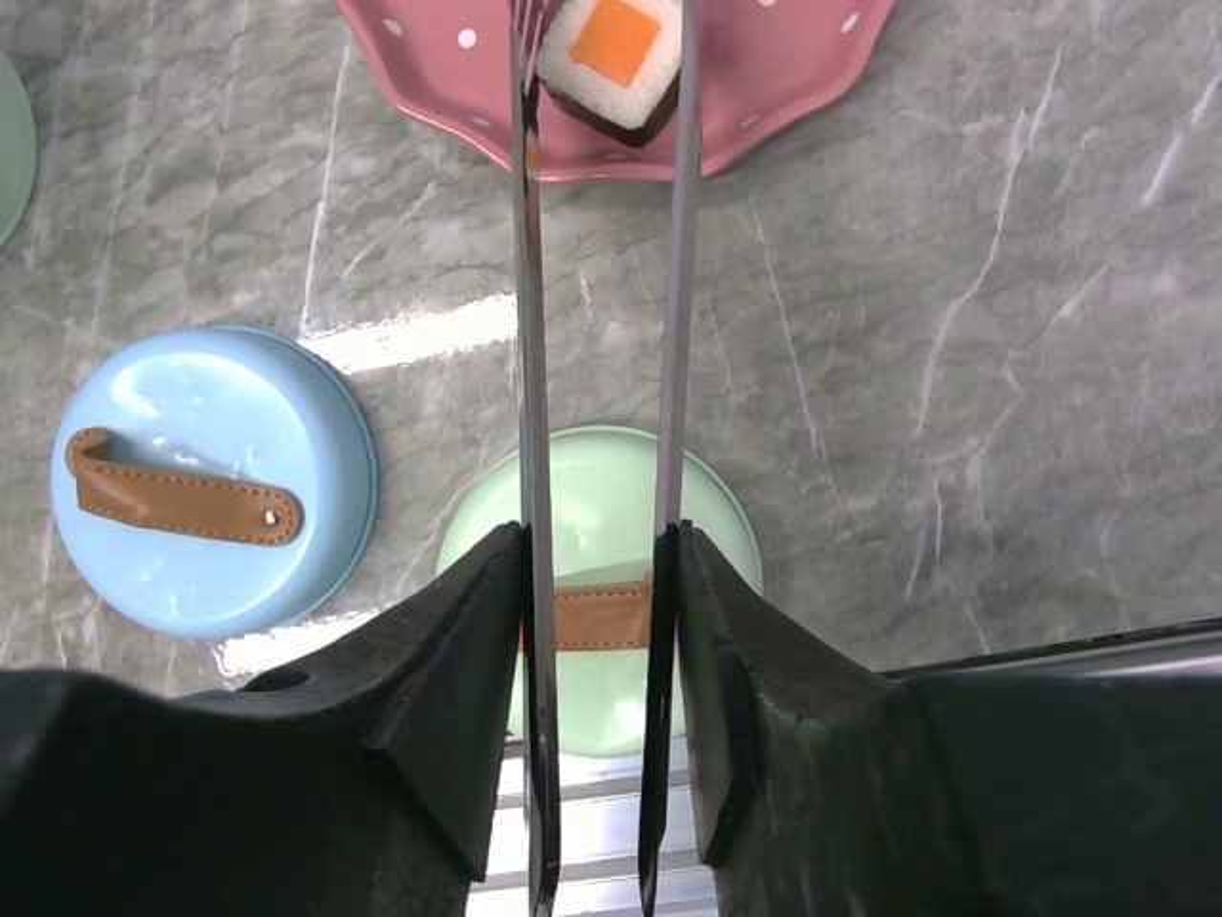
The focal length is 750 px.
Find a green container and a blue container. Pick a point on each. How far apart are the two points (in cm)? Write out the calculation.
Green container: pixel (604, 467), depth ≈ 23.9 cm
Blue container: pixel (226, 405), depth ≈ 24.4 cm
Difference in the image plane ≈ 12.6 cm
Depth difference = 24.4 − 23.9 = 0.5 cm
Distance = √(difference in the image plane² + depth difference²) = √(12.6² + 0.5²) = 12.6 cm
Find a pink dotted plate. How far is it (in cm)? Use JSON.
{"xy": [783, 58], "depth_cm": 23.9}
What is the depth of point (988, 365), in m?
0.248
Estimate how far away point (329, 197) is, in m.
0.262
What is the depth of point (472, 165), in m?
0.258
